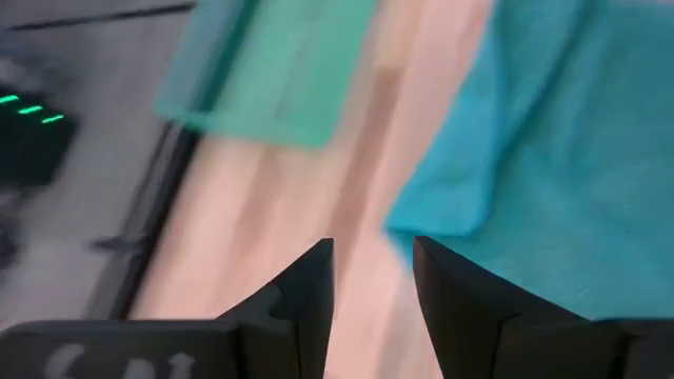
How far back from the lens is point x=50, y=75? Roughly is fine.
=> The camera is 9 feet from point x=50, y=75.
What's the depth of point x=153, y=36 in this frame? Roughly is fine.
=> Around 7 feet.
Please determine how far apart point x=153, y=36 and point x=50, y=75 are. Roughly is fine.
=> roughly 4 feet
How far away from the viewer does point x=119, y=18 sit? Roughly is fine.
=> 8 feet or so.
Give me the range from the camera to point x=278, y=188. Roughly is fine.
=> The depth is 1 foot.
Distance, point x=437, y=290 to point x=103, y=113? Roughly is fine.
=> Estimated: 9 feet.
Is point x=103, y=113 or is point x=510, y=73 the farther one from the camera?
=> That's point x=103, y=113.
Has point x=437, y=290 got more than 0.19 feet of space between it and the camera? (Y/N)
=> Y.
